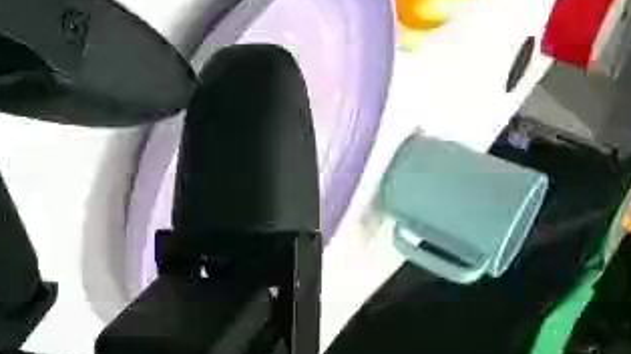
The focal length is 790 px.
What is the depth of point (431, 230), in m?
0.547
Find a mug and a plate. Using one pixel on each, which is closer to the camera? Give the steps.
Mug: pixel (465, 208), depth ≈ 52.9 cm
Plate: pixel (334, 57), depth ≈ 39.2 cm
Compare the depths: 39.2 < 52.9
Answer: plate
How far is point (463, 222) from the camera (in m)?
0.530
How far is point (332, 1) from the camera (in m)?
0.358
